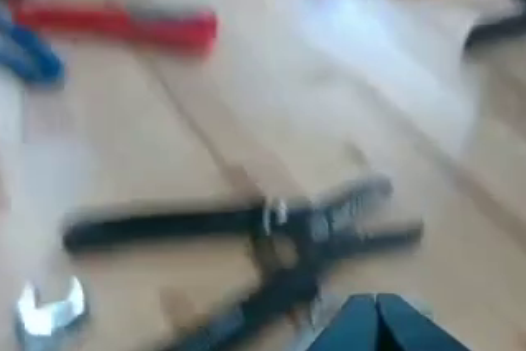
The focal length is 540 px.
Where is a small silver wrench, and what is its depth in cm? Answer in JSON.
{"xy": [46, 322], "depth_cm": 21.3}
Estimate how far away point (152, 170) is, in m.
0.279
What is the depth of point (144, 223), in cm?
24.8
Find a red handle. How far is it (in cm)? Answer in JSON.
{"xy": [182, 30], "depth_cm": 35.8}
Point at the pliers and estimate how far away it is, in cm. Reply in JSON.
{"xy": [305, 223], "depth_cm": 25.2}
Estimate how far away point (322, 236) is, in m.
0.248
